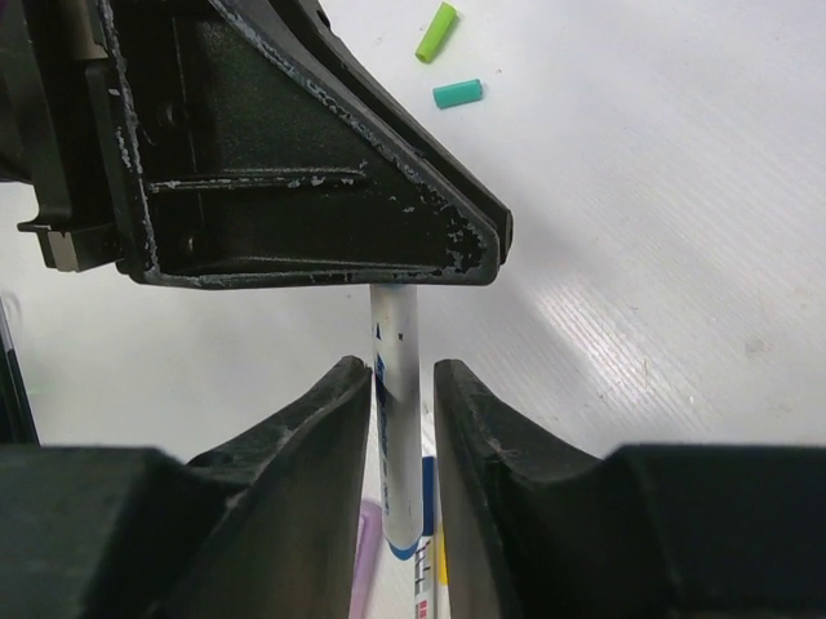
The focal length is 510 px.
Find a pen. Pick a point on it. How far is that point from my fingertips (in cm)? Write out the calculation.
Where the fingertips would meet: pixel (401, 369), depth: about 14.9 cm
Pen: pixel (394, 319), depth: about 12.9 cm
Ahead = object depth - fingertip depth = 12.9 - 14.9 = -2.0 cm
Right of the fingertips: about -0.1 cm
Down from the fingertips: about -1.5 cm
Total distance = sqrt(ahead^2 + right^2 + down^2) = sqrt((-2.0)^2 + (-0.1)^2 + (-1.5)^2) = 2.5 cm
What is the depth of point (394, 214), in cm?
11.3
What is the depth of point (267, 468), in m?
0.07
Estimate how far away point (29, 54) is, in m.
0.10
